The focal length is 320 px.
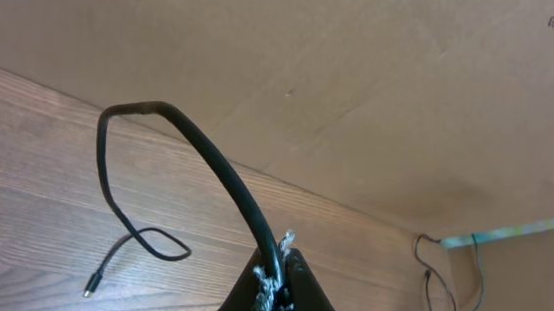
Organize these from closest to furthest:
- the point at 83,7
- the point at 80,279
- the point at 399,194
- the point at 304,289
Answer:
1. the point at 304,289
2. the point at 83,7
3. the point at 80,279
4. the point at 399,194

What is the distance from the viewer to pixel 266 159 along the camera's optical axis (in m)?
0.640

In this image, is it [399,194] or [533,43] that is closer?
[533,43]

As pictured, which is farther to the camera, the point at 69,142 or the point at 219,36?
the point at 69,142

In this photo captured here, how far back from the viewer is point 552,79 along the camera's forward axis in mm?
422

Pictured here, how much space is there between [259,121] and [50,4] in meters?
0.315

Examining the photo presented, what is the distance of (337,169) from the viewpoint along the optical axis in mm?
659

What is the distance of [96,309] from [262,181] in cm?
35.8

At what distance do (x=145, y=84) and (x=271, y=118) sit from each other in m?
0.200

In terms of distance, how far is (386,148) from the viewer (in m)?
0.587

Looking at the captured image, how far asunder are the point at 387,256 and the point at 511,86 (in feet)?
1.747

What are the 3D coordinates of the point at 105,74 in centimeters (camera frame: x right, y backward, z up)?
(-25.1, -46.6, 11.9)

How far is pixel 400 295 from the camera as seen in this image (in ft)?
2.611

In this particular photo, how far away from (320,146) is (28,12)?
18.22 inches

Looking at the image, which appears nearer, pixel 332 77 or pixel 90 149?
pixel 332 77

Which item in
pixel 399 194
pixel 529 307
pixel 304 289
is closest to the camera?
pixel 304 289

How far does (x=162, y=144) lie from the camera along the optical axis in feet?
1.878

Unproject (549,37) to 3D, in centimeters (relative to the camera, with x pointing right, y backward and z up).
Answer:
(32.6, -36.9, 14.1)

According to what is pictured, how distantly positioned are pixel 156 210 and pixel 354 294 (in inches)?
18.23

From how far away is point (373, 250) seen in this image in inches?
31.63

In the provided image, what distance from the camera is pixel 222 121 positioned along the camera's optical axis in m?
0.543

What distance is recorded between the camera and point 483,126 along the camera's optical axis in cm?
51.4

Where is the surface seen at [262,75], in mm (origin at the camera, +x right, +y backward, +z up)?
(-20, -451, 114)
